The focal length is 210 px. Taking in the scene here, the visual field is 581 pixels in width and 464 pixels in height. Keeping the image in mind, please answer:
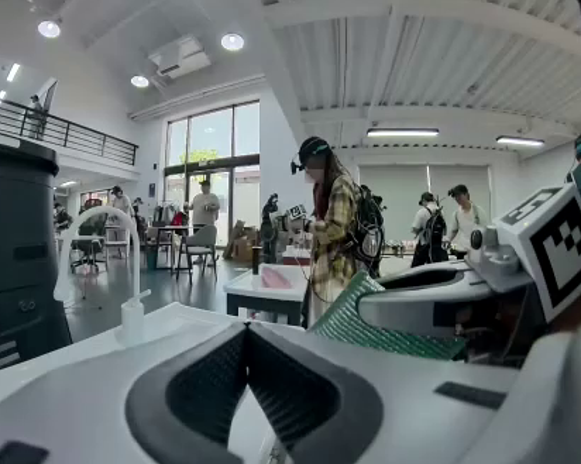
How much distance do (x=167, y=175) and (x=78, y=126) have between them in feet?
9.934

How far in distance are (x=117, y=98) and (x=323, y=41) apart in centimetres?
645.1

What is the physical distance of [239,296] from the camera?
1049mm

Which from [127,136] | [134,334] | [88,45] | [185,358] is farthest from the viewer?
[127,136]

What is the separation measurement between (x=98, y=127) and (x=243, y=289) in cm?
668.4

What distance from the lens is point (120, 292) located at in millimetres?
1930

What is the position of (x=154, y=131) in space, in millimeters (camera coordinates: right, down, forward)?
(-4296, -3287, 5513)

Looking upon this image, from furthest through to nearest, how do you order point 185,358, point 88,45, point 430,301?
point 88,45
point 430,301
point 185,358

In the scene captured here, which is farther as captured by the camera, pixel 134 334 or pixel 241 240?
pixel 241 240

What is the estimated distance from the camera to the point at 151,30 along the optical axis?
291.3 centimetres

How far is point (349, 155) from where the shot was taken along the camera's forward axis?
4682 mm

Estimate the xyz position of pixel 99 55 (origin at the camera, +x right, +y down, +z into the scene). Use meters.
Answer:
(-4.644, -4.610, 2.981)

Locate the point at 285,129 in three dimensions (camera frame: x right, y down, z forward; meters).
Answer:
(-0.052, -2.508, 4.892)

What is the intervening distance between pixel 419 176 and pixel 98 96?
857.2cm

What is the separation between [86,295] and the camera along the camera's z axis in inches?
63.77

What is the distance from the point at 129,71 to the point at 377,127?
661.9cm

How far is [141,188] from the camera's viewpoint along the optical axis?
18.387 ft

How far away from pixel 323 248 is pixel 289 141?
14.372ft

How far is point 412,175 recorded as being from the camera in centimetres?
460.8

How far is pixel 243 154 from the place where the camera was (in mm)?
5472

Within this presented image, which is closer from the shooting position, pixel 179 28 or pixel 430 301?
pixel 430 301

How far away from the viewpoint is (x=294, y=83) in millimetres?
2529

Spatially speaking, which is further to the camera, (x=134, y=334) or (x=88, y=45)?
(x=88, y=45)
